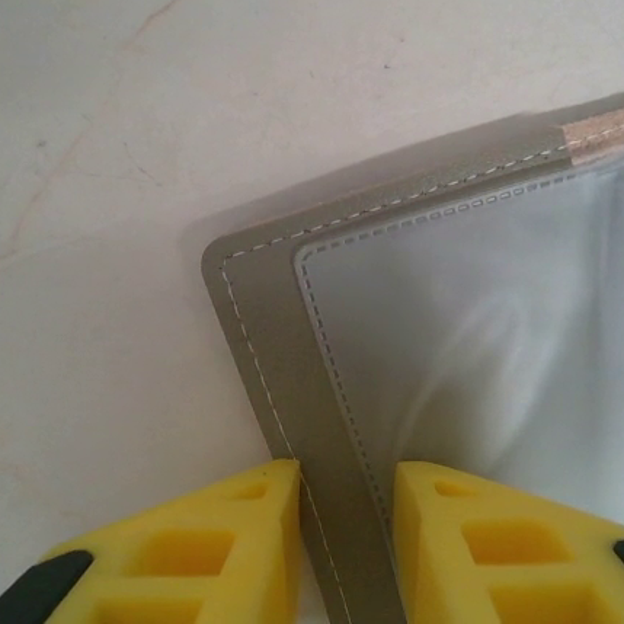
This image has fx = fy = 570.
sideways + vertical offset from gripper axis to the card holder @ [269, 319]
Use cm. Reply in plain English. Move 1.3 centimeters left and 2.7 centimeters up.
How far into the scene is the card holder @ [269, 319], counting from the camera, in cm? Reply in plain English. I'd estimate 8.8 centimeters.
